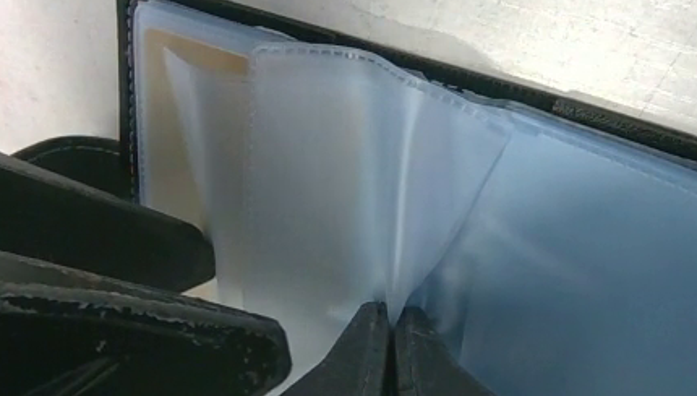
Q1. Find which of the spot at pixel column 164, row 245 and the spot at pixel column 577, row 101 lies farther from the camera.
A1. the spot at pixel column 164, row 245

Q2. Pick the nearer of the spot at pixel column 537, row 382 and the spot at pixel column 127, row 21.
A2. the spot at pixel column 537, row 382

Q3. How far back from the lens is the spot at pixel column 55, row 33? Report lengths in centimetres. A rough figure will do.
A3. 18 centimeters

Q4. Estimate how far from the lens the spot at pixel column 83, row 283 is. Report lengths in centimetres. A rough figure will do.
A4. 11 centimeters

Q5. is the camera less than 21 centimeters away from the spot at pixel column 412, row 330
A5. yep

Q6. Not the pixel distance, the real one: how far is the spot at pixel column 55, row 33 from the spot at pixel column 537, row 382? Report lengths in centimetres. A rough figure will do.
A6. 14 centimeters

